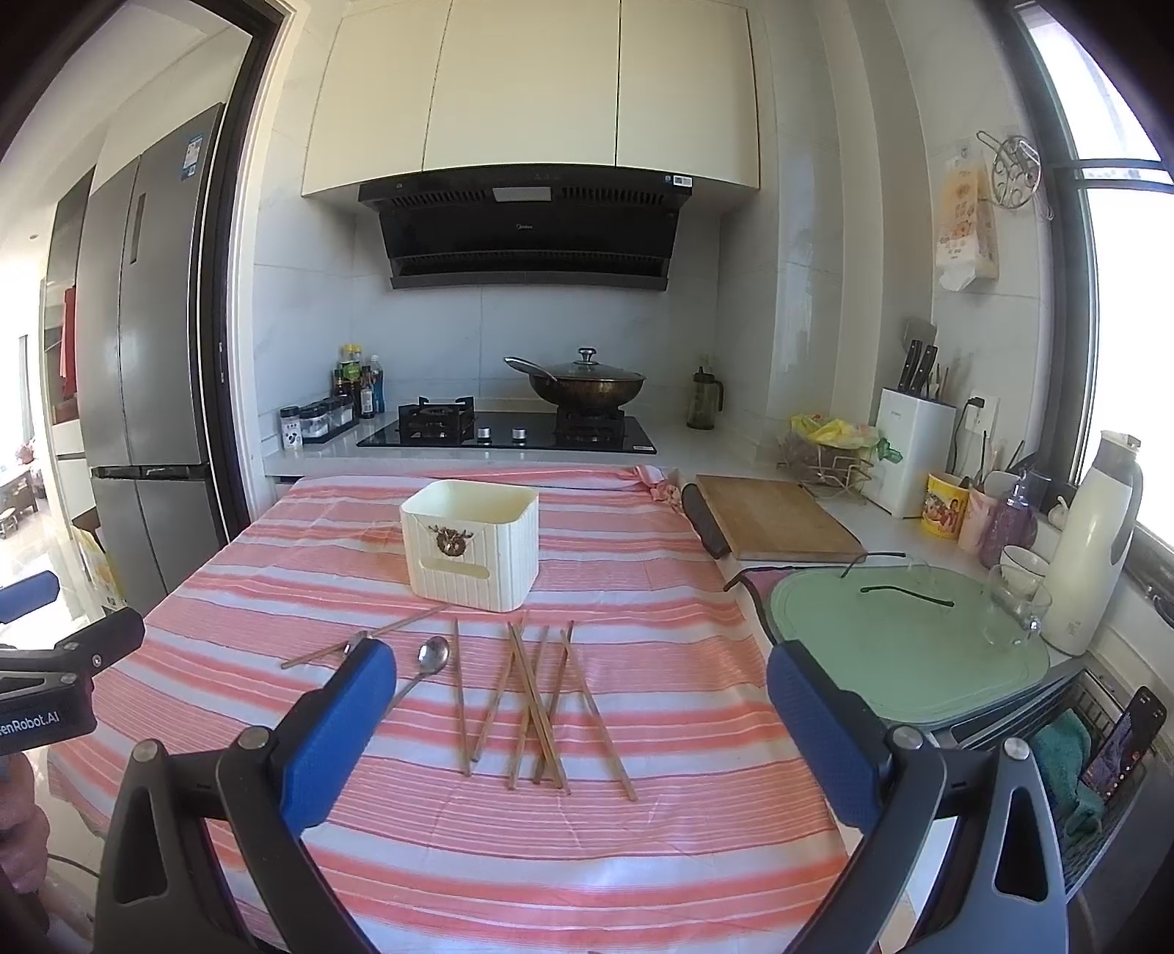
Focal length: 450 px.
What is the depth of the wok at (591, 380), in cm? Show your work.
True size: about 29.3 cm
Opposite edges: (530, 380), (643, 380)
Apparent size = 643 - 530 = 113 px
Distance from the camera = focal length * true size / apparent size = 450 * 29.3 / 113 = 116.7 cm
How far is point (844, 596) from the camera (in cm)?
46.5
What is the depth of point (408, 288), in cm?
131.9
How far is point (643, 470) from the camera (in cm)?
93.7
